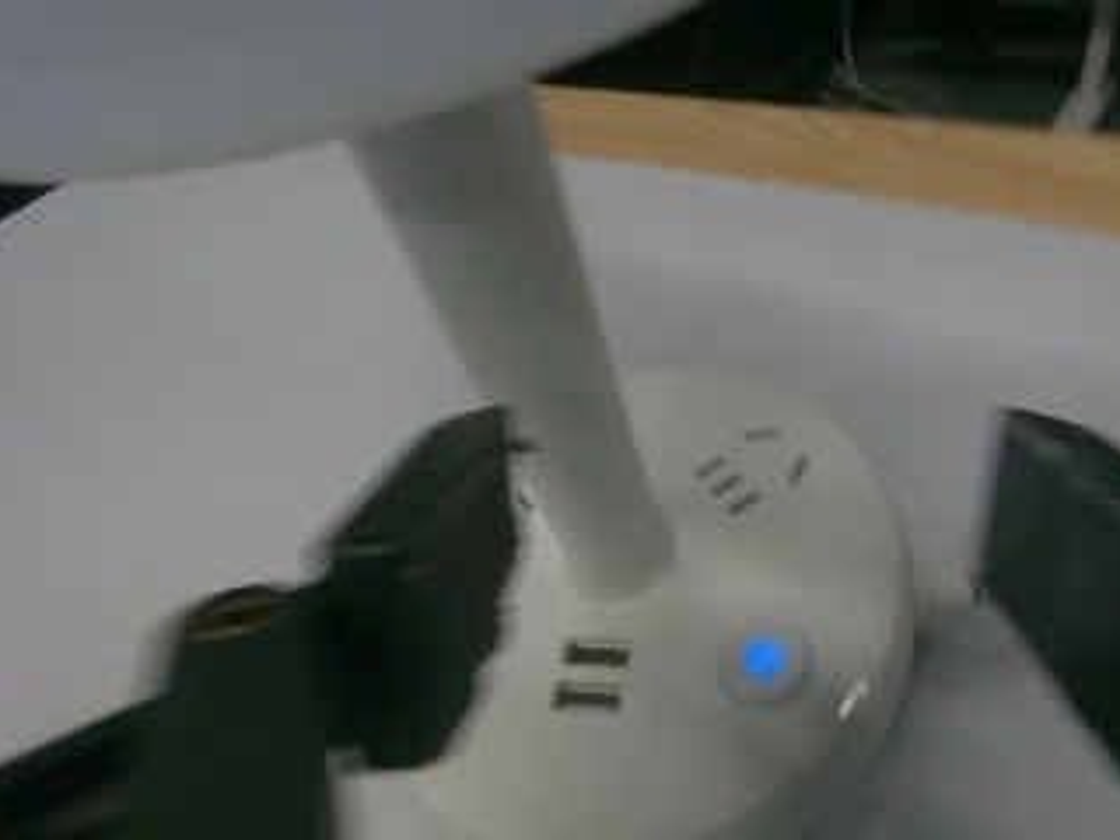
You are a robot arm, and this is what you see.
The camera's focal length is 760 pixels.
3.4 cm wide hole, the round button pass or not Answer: yes
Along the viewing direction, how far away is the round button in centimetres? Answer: around 13.7 cm
